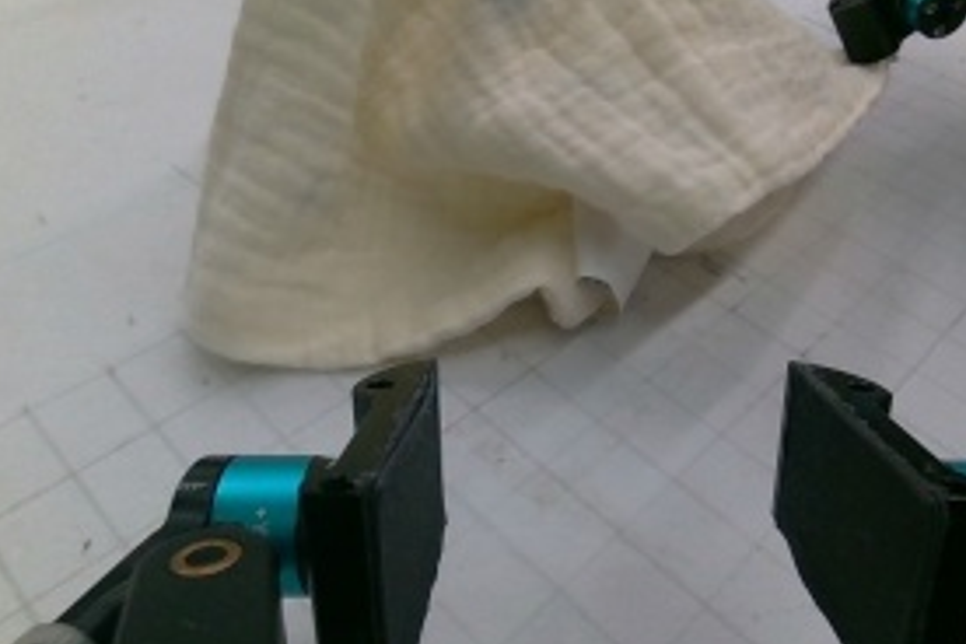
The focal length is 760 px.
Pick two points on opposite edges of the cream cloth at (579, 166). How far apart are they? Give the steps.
Real size ~ 15.8 cm
Edges: (208, 166), (810, 166)
Size in pixels = 810 - 208 = 602 px
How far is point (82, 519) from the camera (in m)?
0.163
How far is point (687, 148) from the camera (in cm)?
18.9
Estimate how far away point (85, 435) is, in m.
0.177
